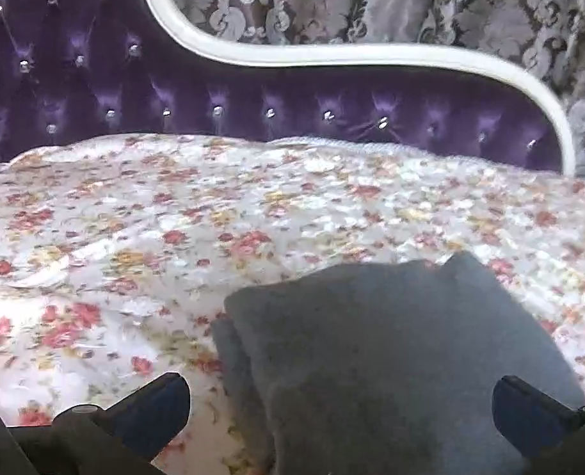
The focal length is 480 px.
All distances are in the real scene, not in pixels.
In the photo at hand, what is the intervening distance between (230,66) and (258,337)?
0.62 meters

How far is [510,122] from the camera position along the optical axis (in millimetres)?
781

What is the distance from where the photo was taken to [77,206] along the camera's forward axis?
0.50 m

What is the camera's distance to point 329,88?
0.78 metres

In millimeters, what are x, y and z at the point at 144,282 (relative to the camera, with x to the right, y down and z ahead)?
(-126, 36, 388)

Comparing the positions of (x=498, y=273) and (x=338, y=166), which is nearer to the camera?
(x=498, y=273)

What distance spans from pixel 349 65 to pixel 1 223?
0.59 meters

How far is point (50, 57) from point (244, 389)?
69.3cm

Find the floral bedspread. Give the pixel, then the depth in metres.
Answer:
(92,253), 0.420 metres

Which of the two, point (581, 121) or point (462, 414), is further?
point (581, 121)

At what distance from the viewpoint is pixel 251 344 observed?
0.28m

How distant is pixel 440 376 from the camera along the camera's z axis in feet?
0.77

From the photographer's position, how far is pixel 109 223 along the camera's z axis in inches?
18.55

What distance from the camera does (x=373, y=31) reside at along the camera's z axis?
30.33 inches

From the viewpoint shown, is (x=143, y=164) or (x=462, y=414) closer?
(x=462, y=414)

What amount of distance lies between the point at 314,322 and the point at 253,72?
0.60m

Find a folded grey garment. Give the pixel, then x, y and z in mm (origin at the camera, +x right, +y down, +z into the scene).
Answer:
(386,349), at (53, 63, 259)

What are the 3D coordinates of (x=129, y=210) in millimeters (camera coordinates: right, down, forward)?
(-179, -31, 503)

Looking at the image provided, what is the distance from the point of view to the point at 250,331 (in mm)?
292
